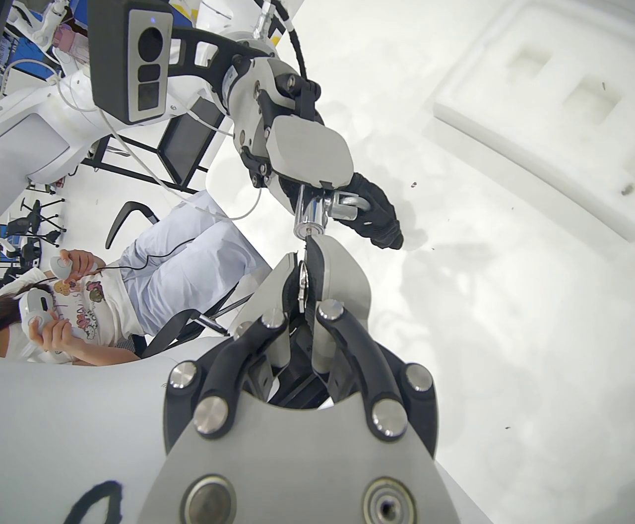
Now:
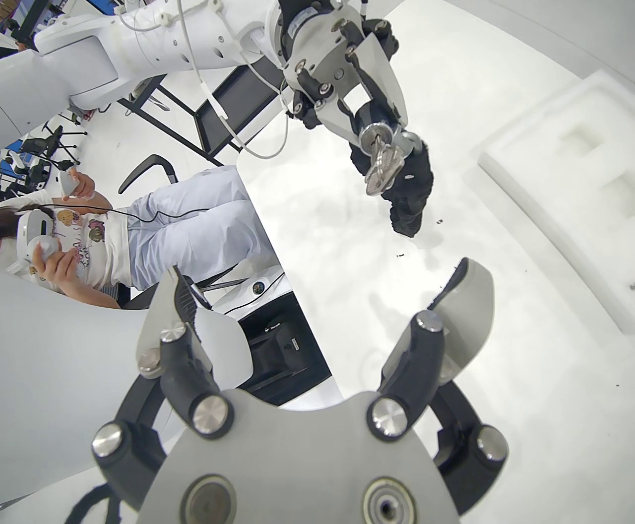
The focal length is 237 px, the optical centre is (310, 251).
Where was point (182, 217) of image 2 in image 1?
[172, 254]
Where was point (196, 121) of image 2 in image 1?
[160, 157]
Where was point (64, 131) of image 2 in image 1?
[42, 204]
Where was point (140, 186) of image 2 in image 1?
[124, 236]
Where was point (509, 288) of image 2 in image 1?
[499, 229]
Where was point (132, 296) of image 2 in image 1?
[147, 343]
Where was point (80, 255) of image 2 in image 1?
[86, 319]
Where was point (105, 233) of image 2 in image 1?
[104, 292]
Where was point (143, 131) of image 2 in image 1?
[115, 181]
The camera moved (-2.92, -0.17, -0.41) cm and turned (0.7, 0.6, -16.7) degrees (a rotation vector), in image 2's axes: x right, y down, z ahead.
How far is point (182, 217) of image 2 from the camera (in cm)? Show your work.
In image 1: (172, 254)
Lens distortion: small
Without the rotation = (172, 254) rotated by (-0.7, -0.6, 16.7) degrees = (173, 217)
Disparity in x = 173 - 182 = -9 px, too small to triangulate
Depth by eye: about 79.6 cm
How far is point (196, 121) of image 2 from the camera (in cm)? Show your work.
In image 1: (160, 157)
Lens distortion: small
Without the rotation = (160, 157) rotated by (-0.7, -0.6, 16.7) degrees = (190, 120)
Disparity in x = 190 - 196 = -6 px, too small to triangulate
Depth by eye: about 116.2 cm
